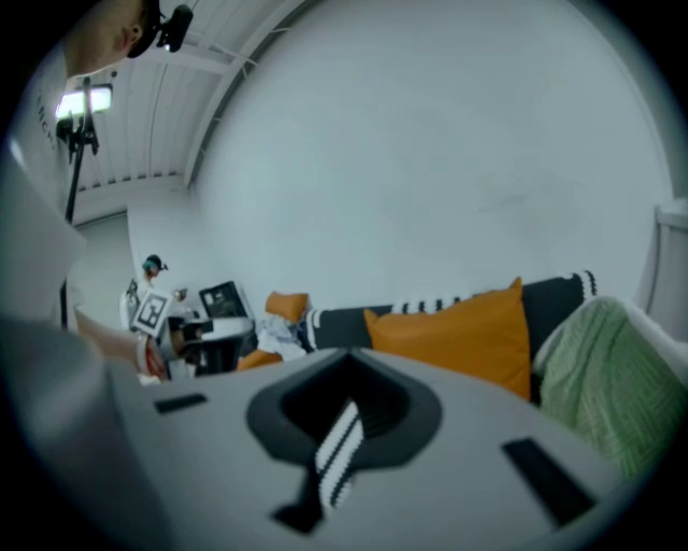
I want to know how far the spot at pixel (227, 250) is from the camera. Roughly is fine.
~1.50 m
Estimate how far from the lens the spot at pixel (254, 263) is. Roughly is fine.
~1.23 m
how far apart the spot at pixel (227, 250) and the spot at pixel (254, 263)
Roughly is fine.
~0.61 m
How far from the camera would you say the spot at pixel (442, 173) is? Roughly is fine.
~0.47 m
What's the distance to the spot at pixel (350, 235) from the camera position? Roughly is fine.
~0.72 m
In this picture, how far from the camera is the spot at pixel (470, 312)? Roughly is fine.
~0.36 m
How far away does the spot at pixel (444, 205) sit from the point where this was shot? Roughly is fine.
~0.49 m
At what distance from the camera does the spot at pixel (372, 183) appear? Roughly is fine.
~0.60 m
